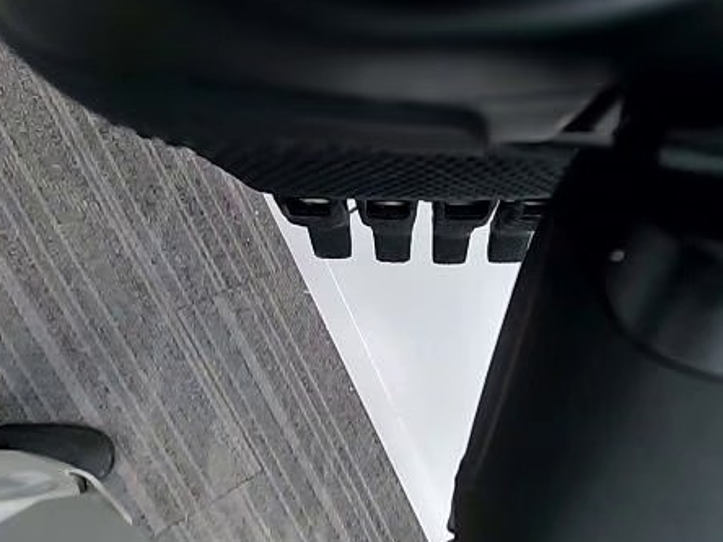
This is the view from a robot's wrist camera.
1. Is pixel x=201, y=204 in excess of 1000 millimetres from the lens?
No
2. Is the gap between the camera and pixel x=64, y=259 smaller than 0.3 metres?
No
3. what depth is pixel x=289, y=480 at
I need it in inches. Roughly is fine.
I'd estimate 23 inches.
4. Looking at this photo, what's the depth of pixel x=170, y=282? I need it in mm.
It's 570 millimetres away.
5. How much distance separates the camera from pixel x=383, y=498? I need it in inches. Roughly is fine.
Maybe 25 inches.
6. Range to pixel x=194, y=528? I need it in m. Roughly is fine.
Roughly 0.54 metres.
